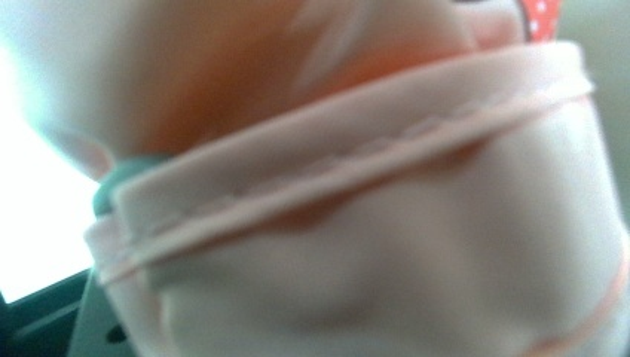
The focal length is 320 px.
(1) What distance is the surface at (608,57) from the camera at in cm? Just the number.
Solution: 12.8
